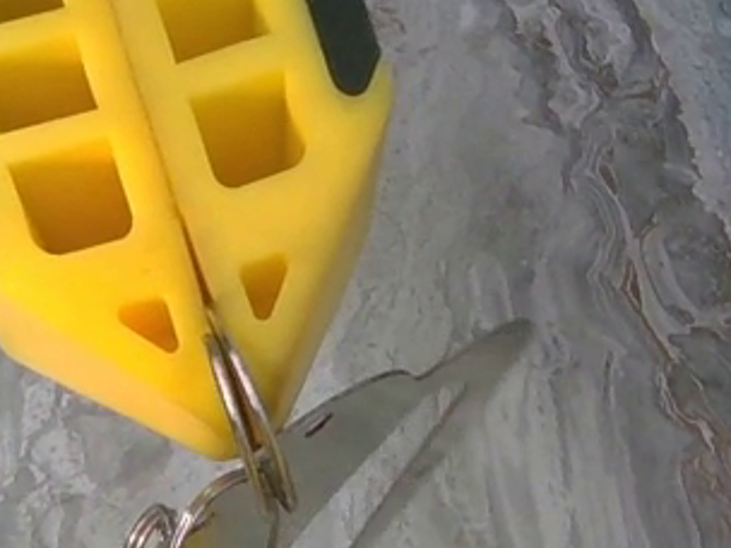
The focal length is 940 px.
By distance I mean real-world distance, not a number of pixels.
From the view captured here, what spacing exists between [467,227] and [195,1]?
267 millimetres

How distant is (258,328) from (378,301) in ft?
0.793

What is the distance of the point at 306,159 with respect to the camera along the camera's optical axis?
9.8cm

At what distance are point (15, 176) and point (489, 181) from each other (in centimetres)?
29.7

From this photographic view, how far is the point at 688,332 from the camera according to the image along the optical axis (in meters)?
0.340

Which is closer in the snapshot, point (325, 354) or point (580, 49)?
point (325, 354)

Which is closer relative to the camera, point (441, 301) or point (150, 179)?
point (150, 179)

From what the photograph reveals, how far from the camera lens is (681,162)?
38.9cm

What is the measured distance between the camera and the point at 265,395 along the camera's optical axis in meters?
0.095

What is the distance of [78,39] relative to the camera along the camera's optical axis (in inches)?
3.65

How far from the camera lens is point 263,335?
95mm

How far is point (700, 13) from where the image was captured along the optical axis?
1.464 ft

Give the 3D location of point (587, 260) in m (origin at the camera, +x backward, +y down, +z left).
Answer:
(-0.355, -0.005, -0.080)

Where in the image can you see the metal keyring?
(244, 426)

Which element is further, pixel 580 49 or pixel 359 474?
pixel 580 49

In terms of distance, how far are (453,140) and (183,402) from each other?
305mm

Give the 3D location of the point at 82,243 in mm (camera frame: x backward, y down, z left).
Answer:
(-101, -3, 31)

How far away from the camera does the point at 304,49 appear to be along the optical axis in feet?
0.323
